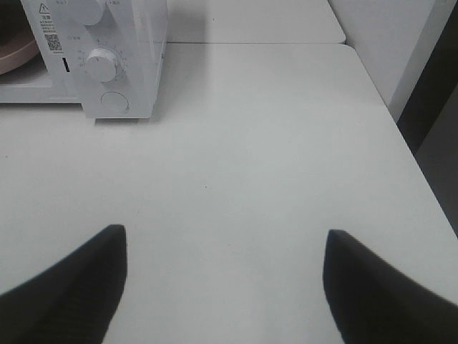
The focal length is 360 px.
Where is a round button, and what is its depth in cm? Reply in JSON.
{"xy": [115, 102], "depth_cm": 48.7}
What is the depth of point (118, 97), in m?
0.48
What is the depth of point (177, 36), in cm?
69.0
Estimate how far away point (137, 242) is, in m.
0.38
